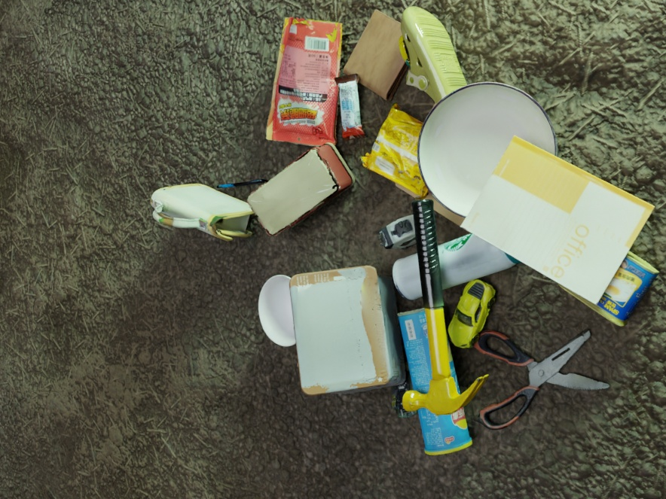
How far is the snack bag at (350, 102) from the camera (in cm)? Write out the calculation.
Edges: (345, 75), (353, 138)
True span parallel to the image plane ≈ 10.3 cm
Apparent span = √((353 − 345)² + (138 − 75)²) = 64 px
Focal length ≈ 690 px
Distance = focal length × true span ÷ apparent span = 690 × 10.3 ÷ 64 = 111.0 cm
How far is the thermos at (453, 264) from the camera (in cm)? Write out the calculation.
Edges: (395, 287), (504, 252)
True span parallel to the image plane ≈ 16.5 cm
Apparent span = √((504 − 395)² + (287 − 252)²) = 114 px
Distance = focal length × true span ÷ apparent span = 690 × 16.5 ÷ 114 = 99.9 cm
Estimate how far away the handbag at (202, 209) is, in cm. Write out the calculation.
Edges: (151, 197), (249, 219)
True span parallel to the image plane ≈ 17.6 cm
Apparent span = √((249 − 151)² + (219 − 197)²) = 100 px
Distance = focal length × true span ÷ apparent span = 690 × 17.6 ÷ 100 = 121.4 cm
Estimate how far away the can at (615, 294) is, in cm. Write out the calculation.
Edges: (563, 287), (621, 325)
True span parallel to the image plane ≈ 9.1 cm
Apparent span = √((621 − 563)² + (325 − 287)²) = 69 px
Distance = focal length × true span ÷ apparent span = 690 × 9.1 ÷ 69 = 91.0 cm
